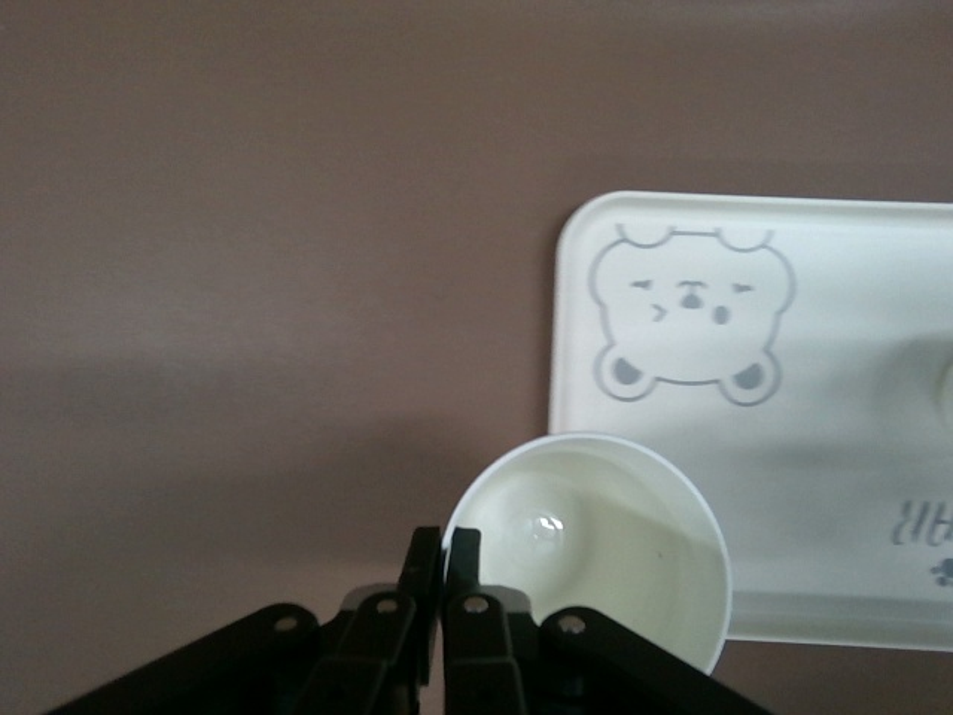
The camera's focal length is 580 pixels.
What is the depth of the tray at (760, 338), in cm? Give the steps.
True size ≈ 22.3 cm
Edges: (746, 638), (764, 199)
Apparent size = √((764 − 746)² + (638 − 199)²) = 439 px
Depth = focal length × true size / apparent size = 580 × 22.3 / 439 = 29.5 cm
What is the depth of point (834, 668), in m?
0.30
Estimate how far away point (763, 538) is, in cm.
29.4
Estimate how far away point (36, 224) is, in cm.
30.3
